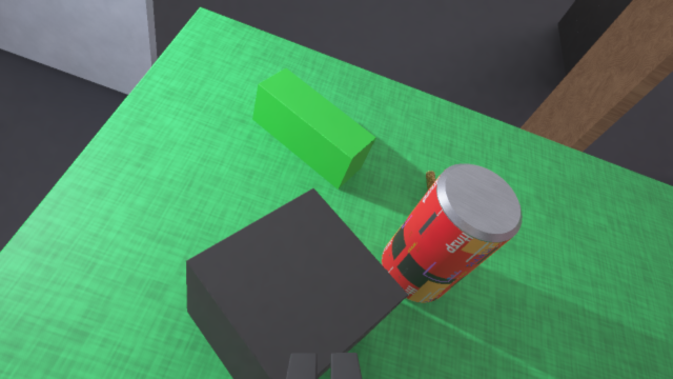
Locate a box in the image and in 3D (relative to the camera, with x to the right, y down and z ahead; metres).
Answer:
(288,291), at (-0.029, 0.061, 0.266)

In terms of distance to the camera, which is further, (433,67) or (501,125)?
(433,67)

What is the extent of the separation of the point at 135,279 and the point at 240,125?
0.601ft

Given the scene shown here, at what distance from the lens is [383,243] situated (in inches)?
16.25

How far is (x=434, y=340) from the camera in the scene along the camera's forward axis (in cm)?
37.1

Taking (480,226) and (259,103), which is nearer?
(480,226)

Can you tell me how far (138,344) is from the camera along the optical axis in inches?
12.23

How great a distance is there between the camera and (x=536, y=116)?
71.39 inches

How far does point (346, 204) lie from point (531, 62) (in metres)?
2.281

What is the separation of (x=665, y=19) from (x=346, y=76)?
3.987ft

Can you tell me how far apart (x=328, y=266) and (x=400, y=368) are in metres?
0.127

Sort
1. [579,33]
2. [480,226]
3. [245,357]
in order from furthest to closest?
[579,33], [480,226], [245,357]

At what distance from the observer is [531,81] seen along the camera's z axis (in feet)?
7.343

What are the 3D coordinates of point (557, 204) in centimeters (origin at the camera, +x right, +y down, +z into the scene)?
(25.4, 1.8, 50.6)

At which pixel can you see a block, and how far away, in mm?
(311, 127), 405 mm

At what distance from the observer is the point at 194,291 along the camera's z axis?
0.923 feet

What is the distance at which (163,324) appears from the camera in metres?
0.322

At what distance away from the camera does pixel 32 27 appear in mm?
1377

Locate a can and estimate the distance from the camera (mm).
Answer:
[452,231], 299 mm

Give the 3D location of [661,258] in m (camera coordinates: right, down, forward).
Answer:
(0.370, 0.078, 0.501)
